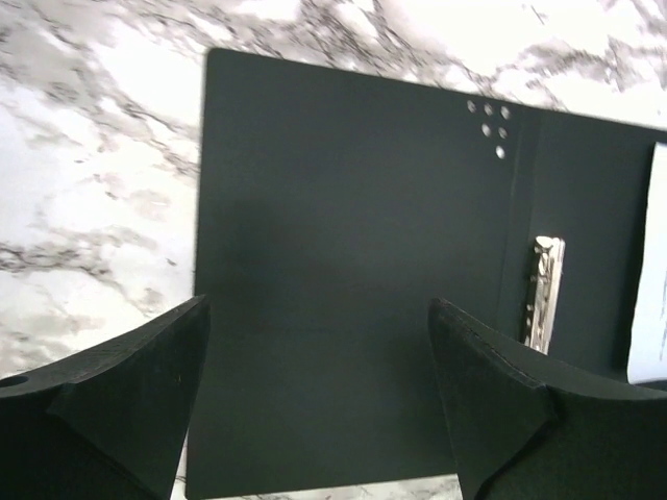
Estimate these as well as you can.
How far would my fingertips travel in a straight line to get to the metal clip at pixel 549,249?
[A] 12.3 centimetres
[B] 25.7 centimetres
B
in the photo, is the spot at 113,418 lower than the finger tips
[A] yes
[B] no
A
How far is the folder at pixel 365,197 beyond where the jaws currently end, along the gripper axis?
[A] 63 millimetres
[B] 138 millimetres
B
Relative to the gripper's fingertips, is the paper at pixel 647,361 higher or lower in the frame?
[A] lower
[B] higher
A
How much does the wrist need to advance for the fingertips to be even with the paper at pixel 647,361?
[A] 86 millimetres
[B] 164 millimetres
A
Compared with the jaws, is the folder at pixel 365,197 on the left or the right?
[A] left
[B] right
B
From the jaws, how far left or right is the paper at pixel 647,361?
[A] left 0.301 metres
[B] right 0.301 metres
B
